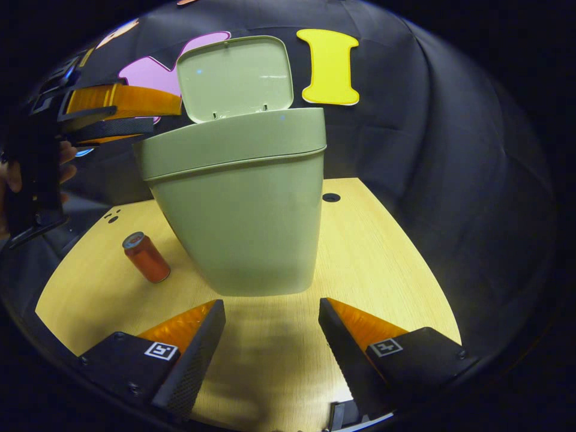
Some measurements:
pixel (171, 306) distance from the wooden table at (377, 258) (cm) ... 40.9
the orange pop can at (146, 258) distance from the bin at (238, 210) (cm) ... 26.0
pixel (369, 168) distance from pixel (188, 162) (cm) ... 59.5
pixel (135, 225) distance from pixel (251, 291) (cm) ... 54.2
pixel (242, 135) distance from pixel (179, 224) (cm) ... 13.3
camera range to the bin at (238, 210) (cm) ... 18.5
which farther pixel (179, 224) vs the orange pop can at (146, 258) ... orange pop can at (146, 258)
